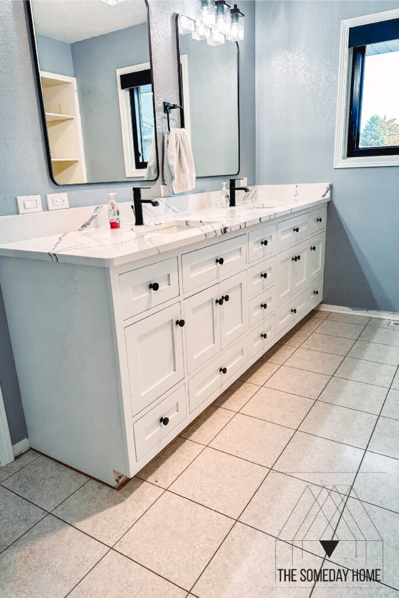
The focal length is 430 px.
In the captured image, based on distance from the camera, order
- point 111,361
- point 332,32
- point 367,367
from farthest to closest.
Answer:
point 332,32 → point 367,367 → point 111,361

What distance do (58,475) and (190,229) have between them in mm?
1187

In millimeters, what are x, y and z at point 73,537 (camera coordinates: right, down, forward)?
(-423, 804, 1437)

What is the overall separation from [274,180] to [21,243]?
2350mm

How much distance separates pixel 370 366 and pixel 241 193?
64.4 inches

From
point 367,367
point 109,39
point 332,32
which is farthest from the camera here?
point 332,32

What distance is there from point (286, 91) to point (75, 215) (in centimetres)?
216

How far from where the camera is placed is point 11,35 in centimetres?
164

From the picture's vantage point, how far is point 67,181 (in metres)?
1.93

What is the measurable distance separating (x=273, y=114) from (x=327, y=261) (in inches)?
48.8

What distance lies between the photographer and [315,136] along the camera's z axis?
3.24 metres

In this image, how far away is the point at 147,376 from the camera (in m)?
1.60

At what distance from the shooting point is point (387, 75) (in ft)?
9.72

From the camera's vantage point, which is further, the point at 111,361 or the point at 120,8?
the point at 120,8

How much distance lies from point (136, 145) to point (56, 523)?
1.79 metres

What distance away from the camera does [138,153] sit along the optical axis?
230 centimetres

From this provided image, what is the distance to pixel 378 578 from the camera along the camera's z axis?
49.0 inches

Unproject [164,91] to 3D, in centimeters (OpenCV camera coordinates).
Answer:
(-20, -119, 245)

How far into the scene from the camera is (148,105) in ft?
7.64

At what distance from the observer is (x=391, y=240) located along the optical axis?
3.13 meters

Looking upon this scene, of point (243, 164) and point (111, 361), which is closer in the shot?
point (111, 361)

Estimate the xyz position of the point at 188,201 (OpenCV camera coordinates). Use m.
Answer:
(-0.07, -0.63, 2.75)

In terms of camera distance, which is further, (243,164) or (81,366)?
(243,164)
